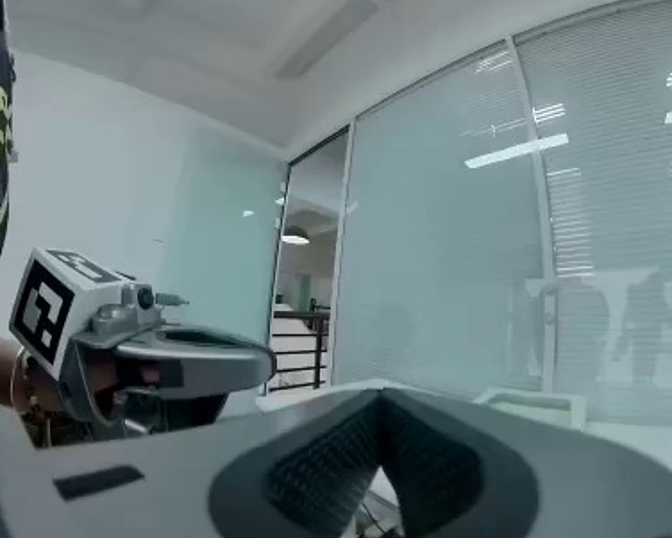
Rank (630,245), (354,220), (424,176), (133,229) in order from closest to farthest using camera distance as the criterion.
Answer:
(630,245) → (424,176) → (354,220) → (133,229)

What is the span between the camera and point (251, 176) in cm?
218.2

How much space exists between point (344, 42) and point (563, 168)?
2.147 m

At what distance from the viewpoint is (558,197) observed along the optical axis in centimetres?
67.6

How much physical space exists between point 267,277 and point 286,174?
3.041ft

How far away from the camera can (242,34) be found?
6.243ft

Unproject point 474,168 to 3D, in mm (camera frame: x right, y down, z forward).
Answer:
(552, -409, 955)

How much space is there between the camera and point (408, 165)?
1.244m

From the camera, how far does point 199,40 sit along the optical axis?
1.834 metres

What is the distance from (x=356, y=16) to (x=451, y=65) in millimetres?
1205

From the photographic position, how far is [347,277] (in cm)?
142.7

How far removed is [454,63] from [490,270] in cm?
111.3

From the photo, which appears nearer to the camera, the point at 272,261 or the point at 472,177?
the point at 472,177

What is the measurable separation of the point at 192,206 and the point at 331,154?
1140mm

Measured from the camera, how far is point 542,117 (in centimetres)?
73.6

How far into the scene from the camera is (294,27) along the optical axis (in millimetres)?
1844

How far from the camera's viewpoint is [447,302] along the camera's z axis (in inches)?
37.91

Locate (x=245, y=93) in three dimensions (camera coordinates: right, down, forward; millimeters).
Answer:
(-856, -1548, 2153)

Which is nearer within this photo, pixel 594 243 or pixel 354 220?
pixel 594 243

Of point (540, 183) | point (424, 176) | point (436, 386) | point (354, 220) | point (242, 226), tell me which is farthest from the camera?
point (242, 226)

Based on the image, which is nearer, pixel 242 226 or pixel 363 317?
pixel 363 317

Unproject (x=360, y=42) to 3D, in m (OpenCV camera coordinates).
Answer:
(0.133, -1.866, 1.812)

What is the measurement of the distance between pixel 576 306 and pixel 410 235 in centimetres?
72.5
